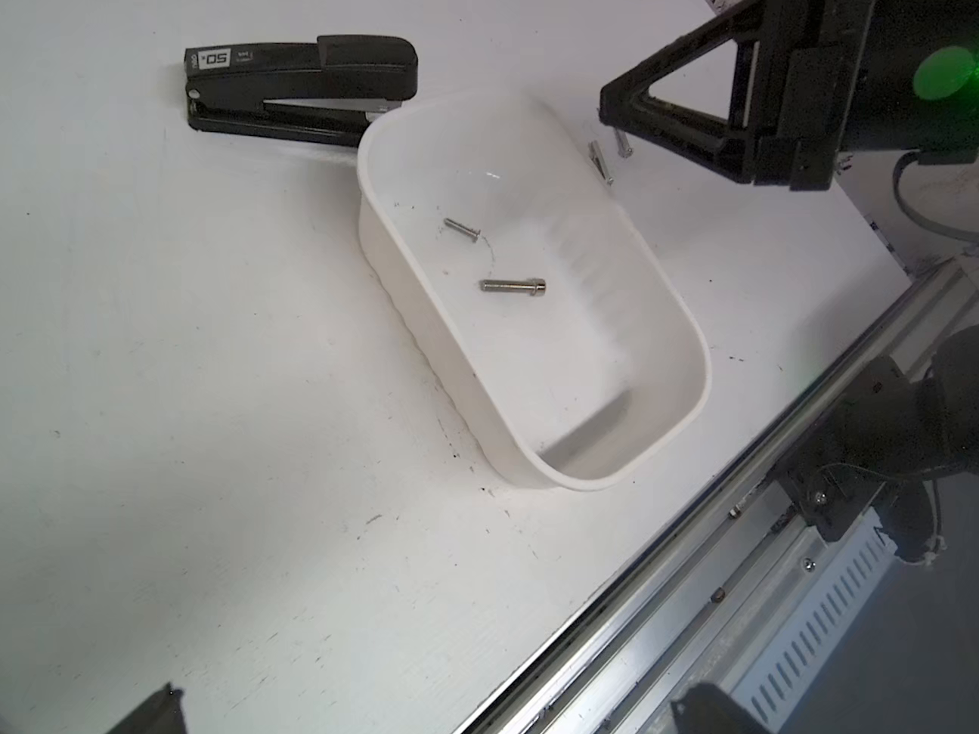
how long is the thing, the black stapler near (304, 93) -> 14.5 centimeters
